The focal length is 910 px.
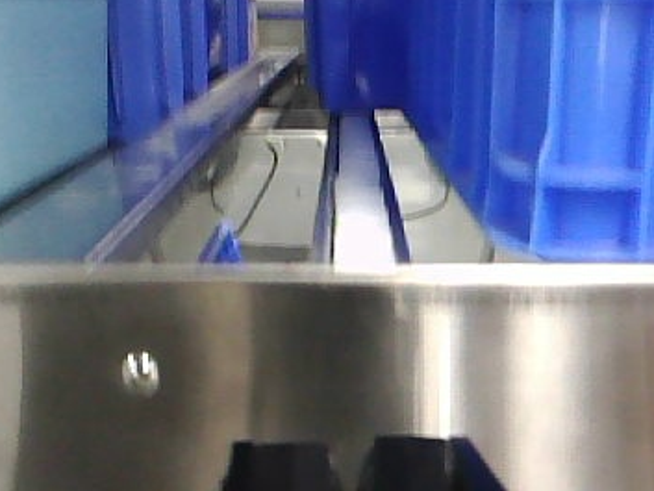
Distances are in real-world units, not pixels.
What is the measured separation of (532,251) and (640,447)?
0.067 m

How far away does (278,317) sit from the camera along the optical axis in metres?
0.226

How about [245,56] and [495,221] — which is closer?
[495,221]

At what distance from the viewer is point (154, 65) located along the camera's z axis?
53.6 centimetres

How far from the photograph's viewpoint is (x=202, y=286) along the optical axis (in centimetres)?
22.5

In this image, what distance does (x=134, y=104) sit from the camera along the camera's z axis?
53.6cm

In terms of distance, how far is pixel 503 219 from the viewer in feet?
0.960

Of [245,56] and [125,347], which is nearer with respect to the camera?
[125,347]

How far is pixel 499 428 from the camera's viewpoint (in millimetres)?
231

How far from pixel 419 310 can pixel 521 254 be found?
68 mm

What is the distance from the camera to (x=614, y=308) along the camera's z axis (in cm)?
22.8

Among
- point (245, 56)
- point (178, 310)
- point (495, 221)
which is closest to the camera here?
point (178, 310)

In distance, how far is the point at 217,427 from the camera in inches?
9.10

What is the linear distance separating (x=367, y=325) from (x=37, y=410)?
8.5cm

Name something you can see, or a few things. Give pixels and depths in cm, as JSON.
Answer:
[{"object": "rail", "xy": [586, 378], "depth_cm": 23.0}]

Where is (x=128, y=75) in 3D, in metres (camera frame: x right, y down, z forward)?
(-0.114, -0.098, 0.531)

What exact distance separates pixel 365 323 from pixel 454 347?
0.023 metres

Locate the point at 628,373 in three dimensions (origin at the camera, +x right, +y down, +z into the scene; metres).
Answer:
(0.076, 0.032, 0.229)
